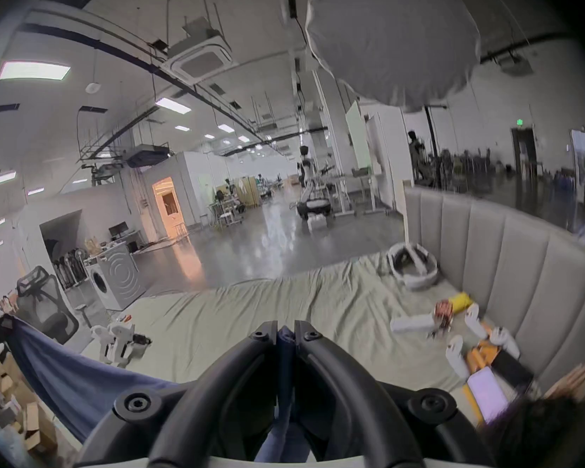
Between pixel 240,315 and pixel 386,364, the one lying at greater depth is pixel 240,315.
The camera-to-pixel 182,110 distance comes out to 12.7 feet.
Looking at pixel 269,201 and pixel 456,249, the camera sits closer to pixel 456,249.
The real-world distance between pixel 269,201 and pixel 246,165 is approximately 5.4 feet.
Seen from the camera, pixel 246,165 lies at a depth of 23.3 feet.
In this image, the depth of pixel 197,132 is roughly 21.7 feet.
